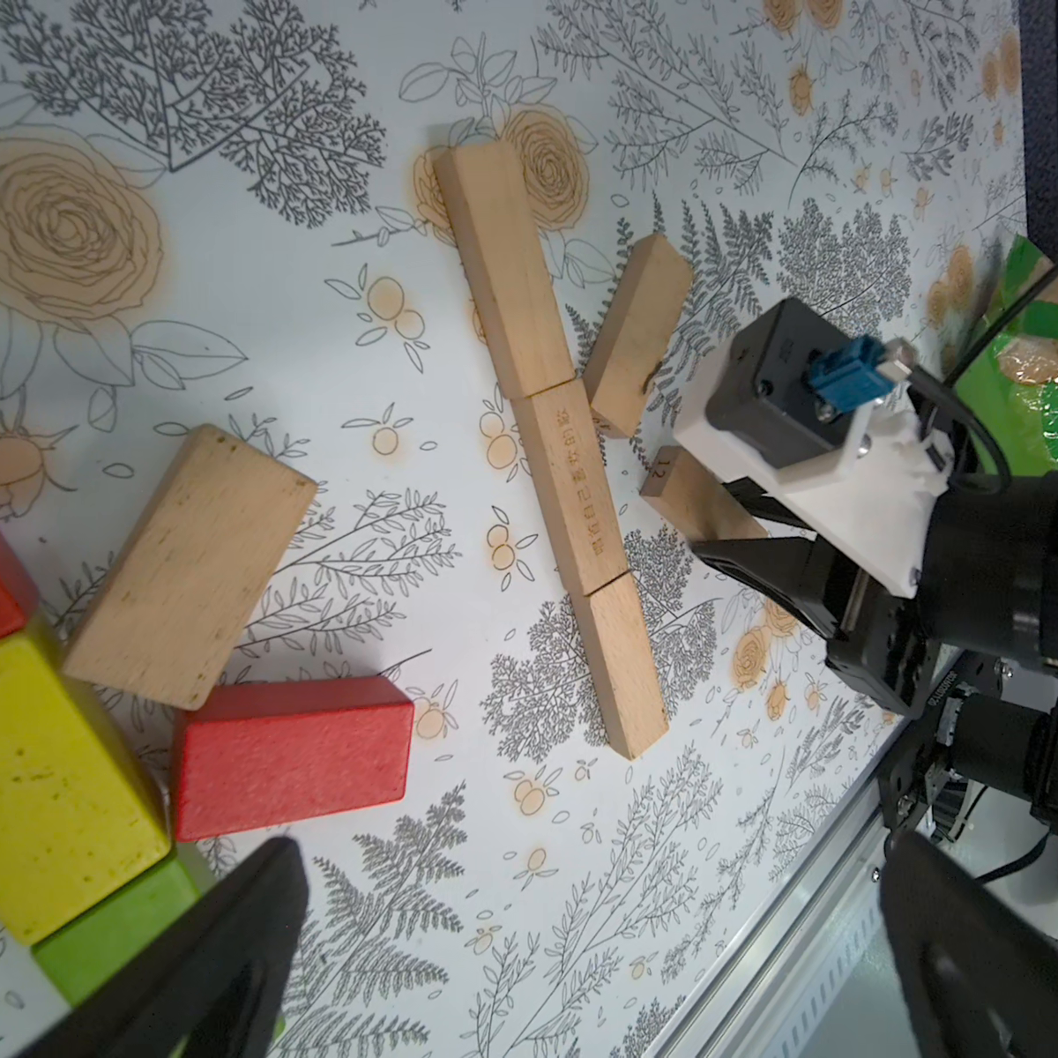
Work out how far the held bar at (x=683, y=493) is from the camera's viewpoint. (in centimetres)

26.4 centimetres.

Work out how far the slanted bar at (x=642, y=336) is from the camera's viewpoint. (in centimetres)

23.9 centimetres.

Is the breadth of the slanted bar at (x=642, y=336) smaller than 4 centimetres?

Yep.

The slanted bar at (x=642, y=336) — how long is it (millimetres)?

78 millimetres.

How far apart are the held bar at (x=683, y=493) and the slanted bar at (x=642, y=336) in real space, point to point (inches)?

2.6 inches.

